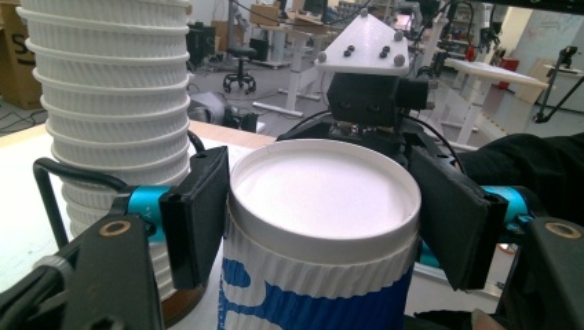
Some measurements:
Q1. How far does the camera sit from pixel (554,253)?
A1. Roughly 5.4 centimetres from the viewpoint.

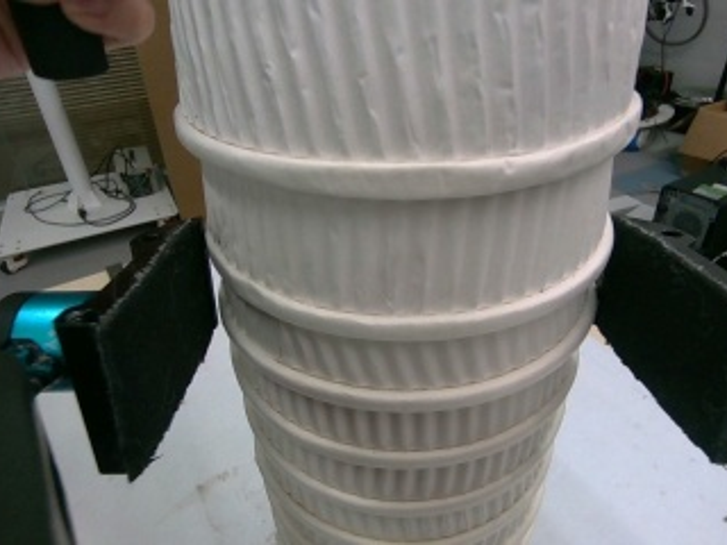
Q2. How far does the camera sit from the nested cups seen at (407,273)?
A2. Roughly 6.5 centimetres from the viewpoint.

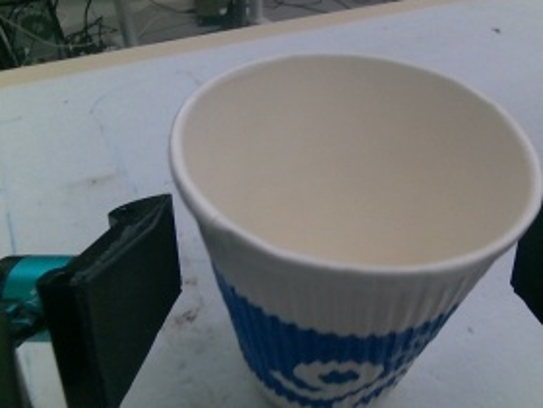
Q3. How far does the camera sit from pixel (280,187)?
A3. Roughly 11.7 centimetres from the viewpoint.

